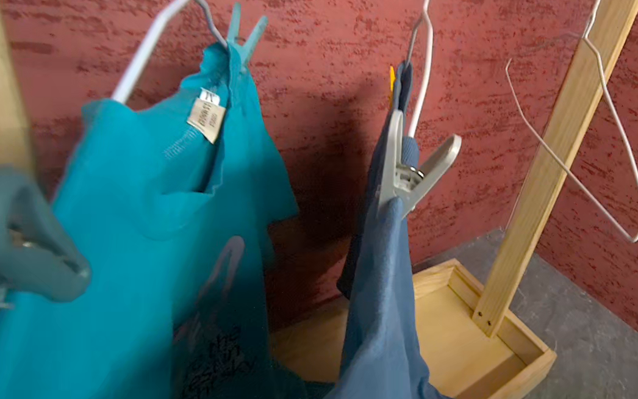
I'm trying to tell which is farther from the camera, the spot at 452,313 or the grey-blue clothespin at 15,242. the spot at 452,313
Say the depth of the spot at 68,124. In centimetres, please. approximately 39.6 cm
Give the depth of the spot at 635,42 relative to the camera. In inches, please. approximately 25.4 in
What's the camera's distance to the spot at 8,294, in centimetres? approximately 11.4 cm
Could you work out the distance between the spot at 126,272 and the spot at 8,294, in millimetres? approximately 54 mm
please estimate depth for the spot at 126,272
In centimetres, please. approximately 16.7 cm
